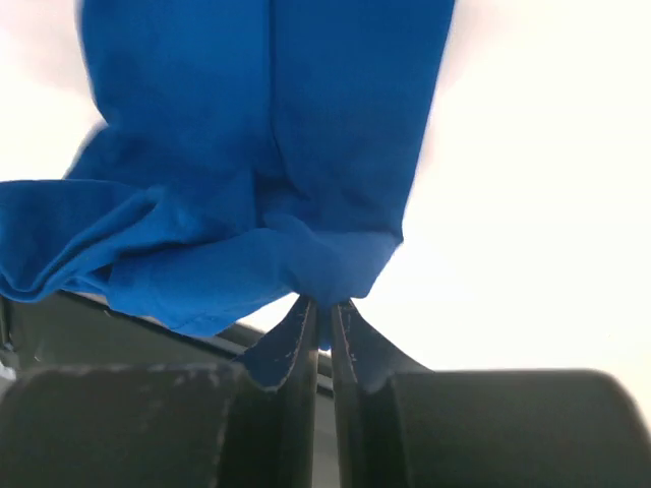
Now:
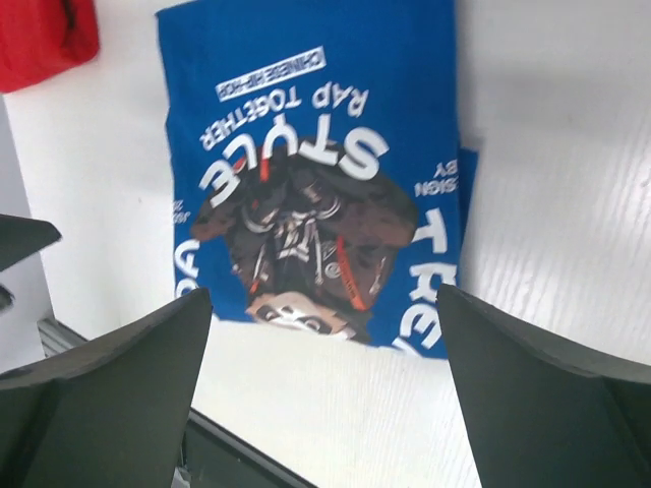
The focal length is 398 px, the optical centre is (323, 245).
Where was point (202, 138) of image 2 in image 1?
out of view
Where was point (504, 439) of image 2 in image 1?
on the gripper
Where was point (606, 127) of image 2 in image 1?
out of view
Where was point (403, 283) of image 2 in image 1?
out of view
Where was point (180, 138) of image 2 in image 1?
out of view
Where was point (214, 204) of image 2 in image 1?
out of view
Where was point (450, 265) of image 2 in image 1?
out of view
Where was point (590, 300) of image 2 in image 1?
out of view
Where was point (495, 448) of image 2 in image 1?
on the gripper
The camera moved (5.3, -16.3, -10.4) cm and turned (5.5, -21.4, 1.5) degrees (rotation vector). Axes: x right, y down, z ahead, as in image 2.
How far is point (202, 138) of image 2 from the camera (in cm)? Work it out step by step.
Same point in image 1: out of view, so can't triangulate
Depth ≈ 32.9 cm
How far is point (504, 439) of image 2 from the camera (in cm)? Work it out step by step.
Same point in image 1: it moves with the camera, so can't triangulate
Depth ≈ 9.5 cm
